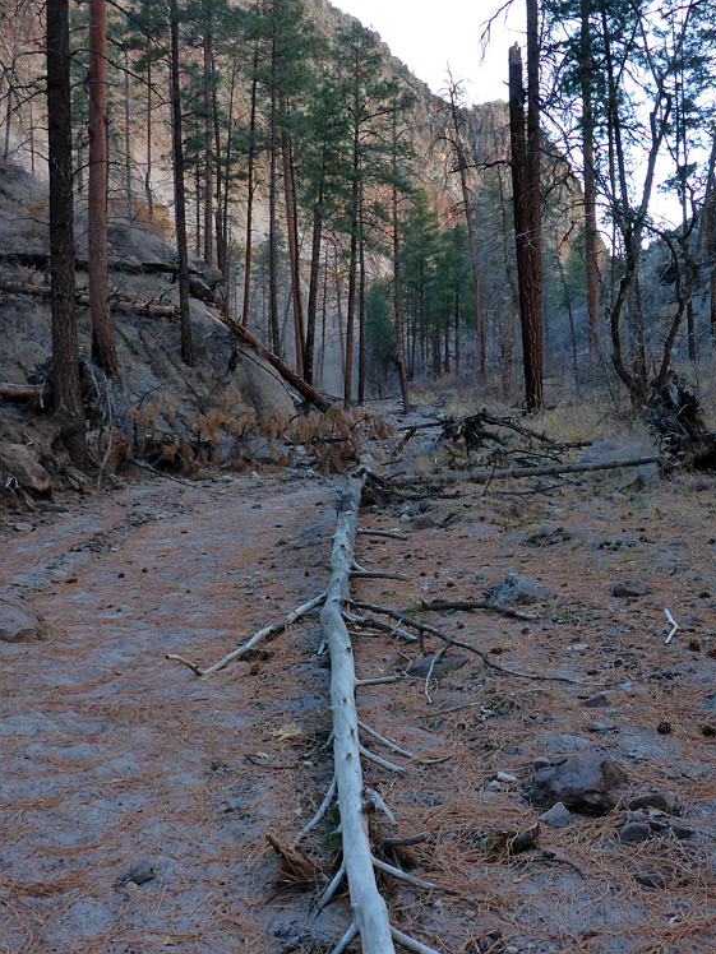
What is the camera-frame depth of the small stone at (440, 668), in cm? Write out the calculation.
Edges: (407, 671), (469, 659)
True size across the line of sight ≈ 29.0 cm
Size in pixels = √((469 - 407)² + (671 - 659)²) = 63 px
Focal length ≈ 790 px
Depth = focal length × true size / size in pixels = 790 × 29.0 / 63 = 363.7 cm
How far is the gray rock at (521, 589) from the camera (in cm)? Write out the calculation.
Edges: (488, 595), (554, 595)
True size across the line of sight ≈ 37.7 cm
Size in pixels = 554 - 488 = 66 px
Depth = focal length × true size / size in pixels = 790 × 37.7 / 66 = 451.3 cm
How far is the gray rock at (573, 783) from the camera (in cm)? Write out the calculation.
Edges: (533, 782), (626, 782)
True size across the line of sight ≈ 28.9 cm
Size in pixels = 626 - 533 = 93 px
Depth = focal length × true size / size in pixels = 790 × 28.9 / 93 = 245.5 cm
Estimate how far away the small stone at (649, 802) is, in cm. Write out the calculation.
Edges: (626, 802), (679, 806)
True size across the line of sight ≈ 15.6 cm
Size in pixels = √((679 - 626)² + (806 - 802)²) = 53 px
Depth = focal length × true size / size in pixels = 790 × 15.6 / 53 = 232.5 cm
